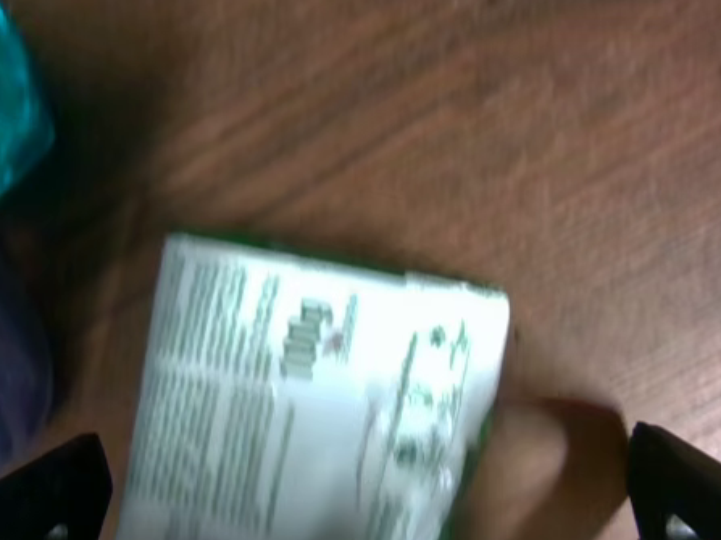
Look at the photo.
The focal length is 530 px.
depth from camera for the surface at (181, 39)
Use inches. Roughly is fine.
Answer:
About 4 in from the camera.
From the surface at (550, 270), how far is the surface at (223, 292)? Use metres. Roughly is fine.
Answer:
0.06 m or so.
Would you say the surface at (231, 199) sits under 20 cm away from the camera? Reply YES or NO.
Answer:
YES
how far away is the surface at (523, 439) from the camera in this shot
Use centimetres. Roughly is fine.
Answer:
Somewhere near 10 cm.
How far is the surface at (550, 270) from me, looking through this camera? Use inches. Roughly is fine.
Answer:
I'd say 4 in.
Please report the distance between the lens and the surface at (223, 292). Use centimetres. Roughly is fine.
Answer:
Around 8 cm.
